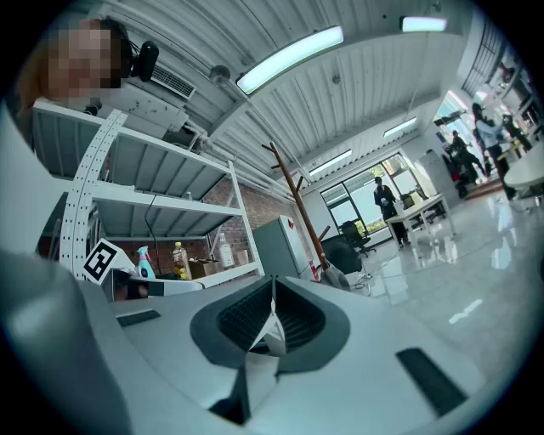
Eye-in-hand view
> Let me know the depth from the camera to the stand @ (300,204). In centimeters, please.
About 65.7 cm.
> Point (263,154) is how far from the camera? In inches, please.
Its depth is about 100.4 in.
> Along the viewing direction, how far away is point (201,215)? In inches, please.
Approximately 33.8 in.
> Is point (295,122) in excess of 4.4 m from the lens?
Nope.
